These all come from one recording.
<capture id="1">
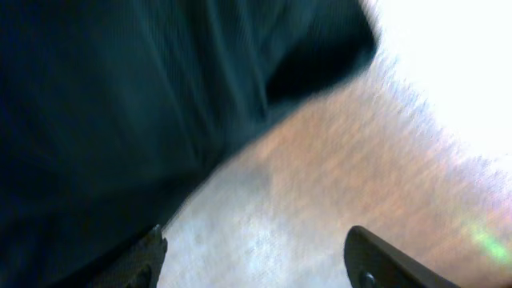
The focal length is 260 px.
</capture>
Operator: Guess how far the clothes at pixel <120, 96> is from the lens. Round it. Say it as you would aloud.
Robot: ten centimetres
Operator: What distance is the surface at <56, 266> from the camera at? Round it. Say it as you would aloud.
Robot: fifteen centimetres
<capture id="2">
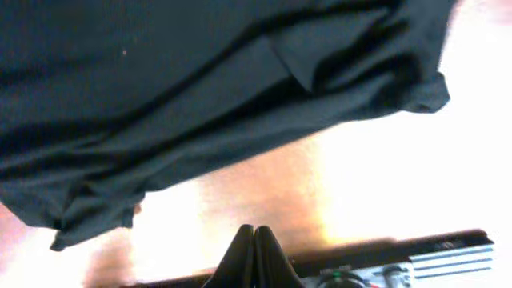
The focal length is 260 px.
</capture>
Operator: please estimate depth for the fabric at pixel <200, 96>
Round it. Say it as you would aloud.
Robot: twenty-six centimetres
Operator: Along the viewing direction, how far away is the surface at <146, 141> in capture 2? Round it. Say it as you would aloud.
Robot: twenty-nine centimetres
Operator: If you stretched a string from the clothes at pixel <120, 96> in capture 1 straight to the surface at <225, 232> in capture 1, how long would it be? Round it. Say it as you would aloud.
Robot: nine centimetres
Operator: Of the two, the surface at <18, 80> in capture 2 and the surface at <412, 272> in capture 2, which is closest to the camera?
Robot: the surface at <18, 80> in capture 2
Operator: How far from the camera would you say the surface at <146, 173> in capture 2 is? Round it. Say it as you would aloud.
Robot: thirty-one centimetres
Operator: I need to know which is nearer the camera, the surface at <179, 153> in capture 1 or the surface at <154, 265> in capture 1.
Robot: the surface at <154, 265> in capture 1
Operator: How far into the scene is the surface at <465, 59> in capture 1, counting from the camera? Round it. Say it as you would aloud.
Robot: ten centimetres
